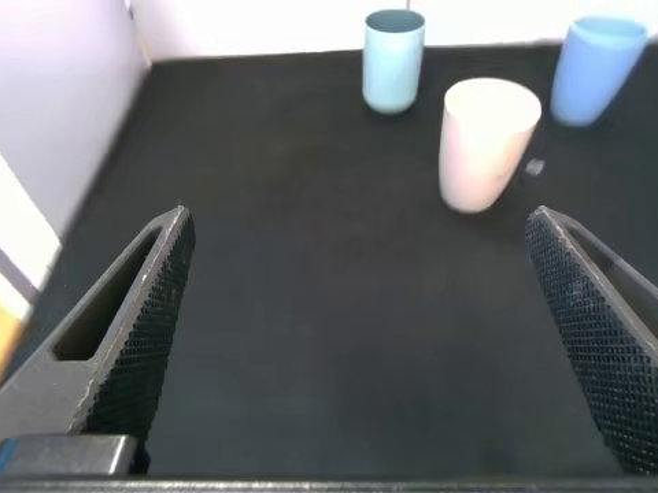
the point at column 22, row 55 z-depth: 40.0 cm
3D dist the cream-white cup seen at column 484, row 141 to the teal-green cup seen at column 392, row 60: 19.0 cm
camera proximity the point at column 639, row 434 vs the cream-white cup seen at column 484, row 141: The point at column 639, row 434
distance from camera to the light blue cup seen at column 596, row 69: 45.8 cm
